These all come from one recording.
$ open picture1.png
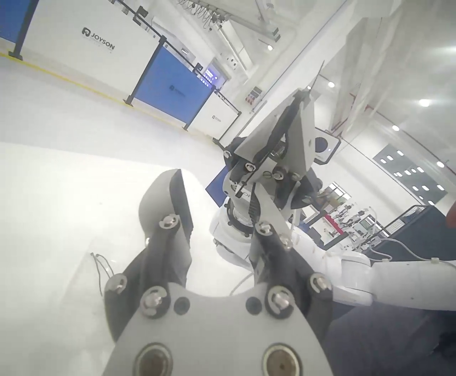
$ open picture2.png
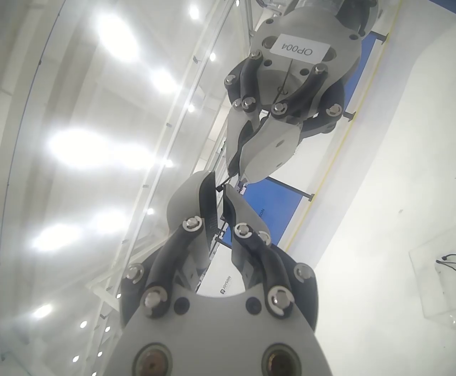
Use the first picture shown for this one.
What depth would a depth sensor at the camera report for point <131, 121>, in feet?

8.6

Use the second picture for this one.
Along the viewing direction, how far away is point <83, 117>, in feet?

10.1

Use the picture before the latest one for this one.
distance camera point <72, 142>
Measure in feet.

4.9

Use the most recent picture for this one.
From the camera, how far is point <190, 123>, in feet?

16.9

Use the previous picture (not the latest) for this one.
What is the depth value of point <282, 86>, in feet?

14.5

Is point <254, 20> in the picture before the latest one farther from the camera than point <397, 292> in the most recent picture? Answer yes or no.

yes

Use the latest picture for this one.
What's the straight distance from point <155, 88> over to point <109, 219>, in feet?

11.4

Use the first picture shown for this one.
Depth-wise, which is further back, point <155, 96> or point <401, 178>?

point <401, 178>

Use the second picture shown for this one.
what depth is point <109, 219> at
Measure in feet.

14.3

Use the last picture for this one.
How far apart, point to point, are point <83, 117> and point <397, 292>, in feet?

14.1

